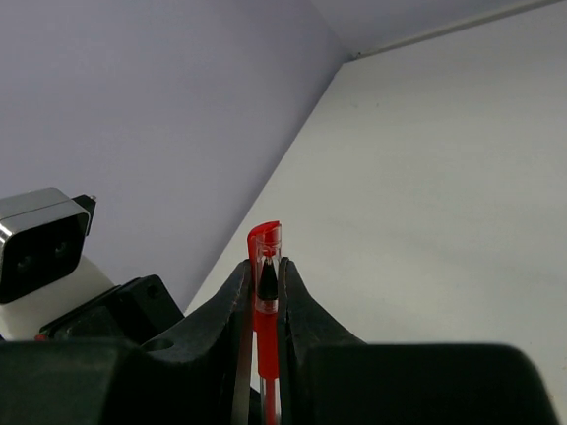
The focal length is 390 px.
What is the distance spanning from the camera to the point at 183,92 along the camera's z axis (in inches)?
25.97

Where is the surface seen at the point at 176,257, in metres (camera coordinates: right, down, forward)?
(-0.190, 0.080, 0.689)

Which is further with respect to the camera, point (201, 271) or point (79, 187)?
point (201, 271)

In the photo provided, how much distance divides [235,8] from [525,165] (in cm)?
54.7

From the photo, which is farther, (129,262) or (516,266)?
(129,262)

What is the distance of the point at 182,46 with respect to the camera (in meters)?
0.649

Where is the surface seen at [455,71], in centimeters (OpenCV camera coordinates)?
(22.9, -18.8, 52.1)

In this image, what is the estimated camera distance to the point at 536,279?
30.7 centimetres

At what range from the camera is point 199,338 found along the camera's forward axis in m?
0.079

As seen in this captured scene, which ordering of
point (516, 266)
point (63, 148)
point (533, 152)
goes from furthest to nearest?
point (63, 148) > point (533, 152) > point (516, 266)

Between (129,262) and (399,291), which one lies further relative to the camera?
(129,262)

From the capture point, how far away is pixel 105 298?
195 mm

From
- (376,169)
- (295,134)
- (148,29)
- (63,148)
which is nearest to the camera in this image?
(376,169)

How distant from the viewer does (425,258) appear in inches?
15.40

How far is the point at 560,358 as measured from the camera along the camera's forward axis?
0.268 meters

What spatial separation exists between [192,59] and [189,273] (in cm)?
37.4

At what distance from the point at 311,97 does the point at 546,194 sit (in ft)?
1.754

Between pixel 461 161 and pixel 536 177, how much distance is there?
86mm

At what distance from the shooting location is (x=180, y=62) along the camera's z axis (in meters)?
0.651

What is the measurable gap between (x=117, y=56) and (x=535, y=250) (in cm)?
60.6

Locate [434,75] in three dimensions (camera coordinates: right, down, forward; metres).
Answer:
(0.212, -0.192, 0.548)

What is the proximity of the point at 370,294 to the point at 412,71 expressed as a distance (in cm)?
36.3

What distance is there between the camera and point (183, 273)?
0.699 m
